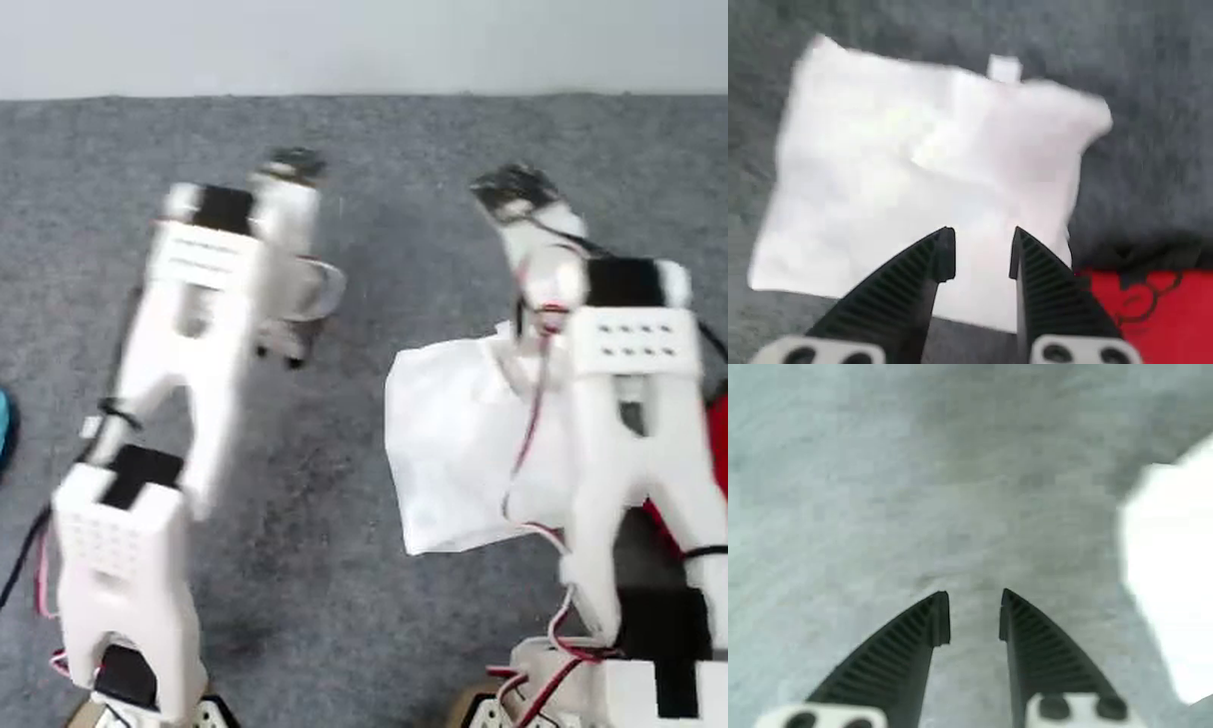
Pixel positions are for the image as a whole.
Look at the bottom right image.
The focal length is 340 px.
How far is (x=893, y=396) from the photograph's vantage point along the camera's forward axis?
0.15 meters

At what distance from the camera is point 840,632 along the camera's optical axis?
0.648 ft

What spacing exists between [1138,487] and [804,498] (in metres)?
0.17

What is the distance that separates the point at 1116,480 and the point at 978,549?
0.08 m

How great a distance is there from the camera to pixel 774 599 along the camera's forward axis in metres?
0.19

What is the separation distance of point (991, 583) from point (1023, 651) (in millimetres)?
92

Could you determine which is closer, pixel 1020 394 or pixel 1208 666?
pixel 1020 394

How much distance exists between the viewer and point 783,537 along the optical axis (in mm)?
177

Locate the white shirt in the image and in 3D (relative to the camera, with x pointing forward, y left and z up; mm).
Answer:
(1175, 577), at (190, -114, -17)

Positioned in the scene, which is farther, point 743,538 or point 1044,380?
point 743,538

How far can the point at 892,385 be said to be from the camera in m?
0.15

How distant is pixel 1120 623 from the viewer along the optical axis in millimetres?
199

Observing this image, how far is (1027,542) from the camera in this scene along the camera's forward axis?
7.09 inches

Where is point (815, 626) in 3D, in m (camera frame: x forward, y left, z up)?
(0.195, 0.087, -0.045)

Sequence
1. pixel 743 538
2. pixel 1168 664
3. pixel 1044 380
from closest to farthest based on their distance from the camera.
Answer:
1. pixel 1044 380
2. pixel 743 538
3. pixel 1168 664

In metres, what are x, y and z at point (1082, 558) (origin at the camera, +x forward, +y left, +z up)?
(0.184, -0.061, -0.006)

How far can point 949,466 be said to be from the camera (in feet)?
0.54

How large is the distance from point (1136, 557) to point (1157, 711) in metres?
0.11
